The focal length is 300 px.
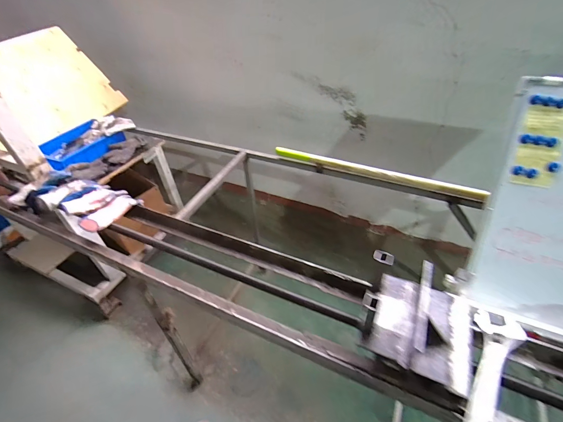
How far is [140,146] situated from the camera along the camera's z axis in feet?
5.076

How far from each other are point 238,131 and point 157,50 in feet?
2.297

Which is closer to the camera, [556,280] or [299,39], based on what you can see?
[556,280]

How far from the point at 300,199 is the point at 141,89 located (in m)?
1.322

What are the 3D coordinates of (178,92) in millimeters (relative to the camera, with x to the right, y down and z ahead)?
(-701, -807, 2011)

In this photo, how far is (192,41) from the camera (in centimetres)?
180.3

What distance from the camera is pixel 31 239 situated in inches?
67.89

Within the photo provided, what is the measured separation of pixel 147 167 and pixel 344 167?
3.736ft

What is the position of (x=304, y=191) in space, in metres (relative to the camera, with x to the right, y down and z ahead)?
(0.161, -0.134, 2.053)

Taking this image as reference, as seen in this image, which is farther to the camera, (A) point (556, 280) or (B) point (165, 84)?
(B) point (165, 84)

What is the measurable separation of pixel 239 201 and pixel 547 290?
5.732 feet

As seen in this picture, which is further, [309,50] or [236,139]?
[236,139]

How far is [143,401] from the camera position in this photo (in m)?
1.327

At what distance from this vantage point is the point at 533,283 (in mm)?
887

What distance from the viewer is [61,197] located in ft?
3.384

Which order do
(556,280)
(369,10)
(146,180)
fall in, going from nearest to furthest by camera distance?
(556,280) < (369,10) < (146,180)

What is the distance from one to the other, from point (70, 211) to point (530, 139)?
137.5 centimetres

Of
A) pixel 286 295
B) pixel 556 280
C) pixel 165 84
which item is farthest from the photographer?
pixel 165 84

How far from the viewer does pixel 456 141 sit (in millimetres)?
1437

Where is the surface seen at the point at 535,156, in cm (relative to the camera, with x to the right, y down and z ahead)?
(69.5, -14.8, 80.8)

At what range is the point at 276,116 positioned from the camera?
1.815 meters

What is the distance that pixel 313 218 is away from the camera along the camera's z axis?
2103mm

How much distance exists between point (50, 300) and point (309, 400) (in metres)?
1.418
